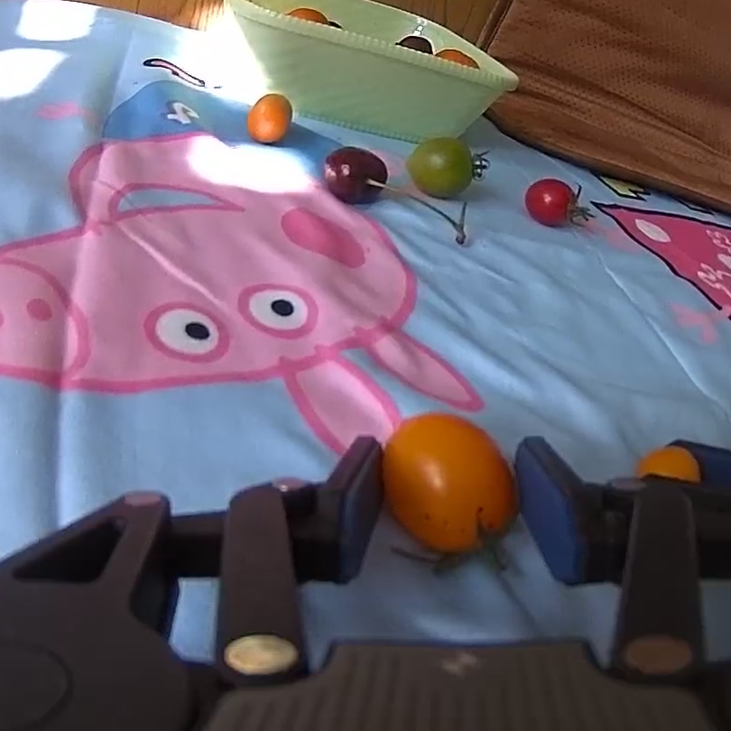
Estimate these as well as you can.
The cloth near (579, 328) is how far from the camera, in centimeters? Looks like 27.4cm.
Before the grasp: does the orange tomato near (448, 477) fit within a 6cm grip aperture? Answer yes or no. yes
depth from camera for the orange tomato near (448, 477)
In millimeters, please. 144mm from the camera.
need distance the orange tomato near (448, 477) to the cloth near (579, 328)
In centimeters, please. 14.2cm or so.
